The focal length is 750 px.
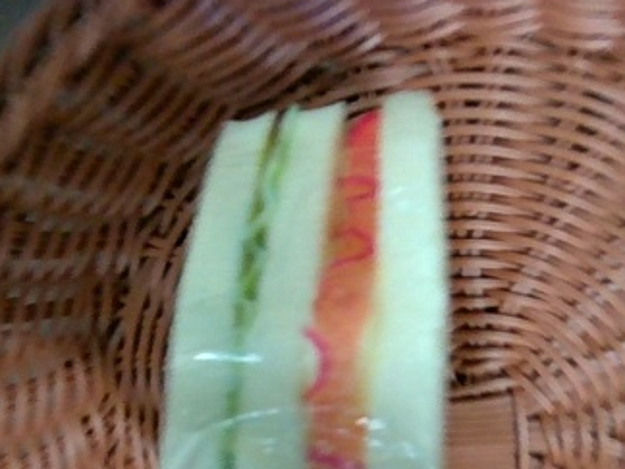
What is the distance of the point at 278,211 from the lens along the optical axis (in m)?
0.154

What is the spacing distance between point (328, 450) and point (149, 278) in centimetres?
10.7

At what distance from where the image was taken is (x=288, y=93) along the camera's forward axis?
0.685 feet

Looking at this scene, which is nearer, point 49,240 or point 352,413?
point 352,413

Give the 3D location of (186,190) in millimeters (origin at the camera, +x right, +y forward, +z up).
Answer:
(-34, 216, 12)

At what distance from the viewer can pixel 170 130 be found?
8.05 inches

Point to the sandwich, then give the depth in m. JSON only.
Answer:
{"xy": [303, 439], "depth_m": 0.130}

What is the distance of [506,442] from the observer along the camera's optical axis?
20.7 cm

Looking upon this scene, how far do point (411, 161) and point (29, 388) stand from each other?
128mm

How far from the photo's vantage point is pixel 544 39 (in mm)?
191

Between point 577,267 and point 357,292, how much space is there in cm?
8.5

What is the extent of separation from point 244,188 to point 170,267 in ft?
0.226

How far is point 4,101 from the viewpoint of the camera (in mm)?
182

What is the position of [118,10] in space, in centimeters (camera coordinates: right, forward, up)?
(-4.1, 17.4, 4.8)

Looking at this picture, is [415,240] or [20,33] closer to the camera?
[415,240]

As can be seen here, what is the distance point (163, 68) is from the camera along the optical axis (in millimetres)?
189

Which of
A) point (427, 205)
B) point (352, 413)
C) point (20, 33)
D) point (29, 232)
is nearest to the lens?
point (352, 413)

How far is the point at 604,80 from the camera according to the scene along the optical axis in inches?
7.48
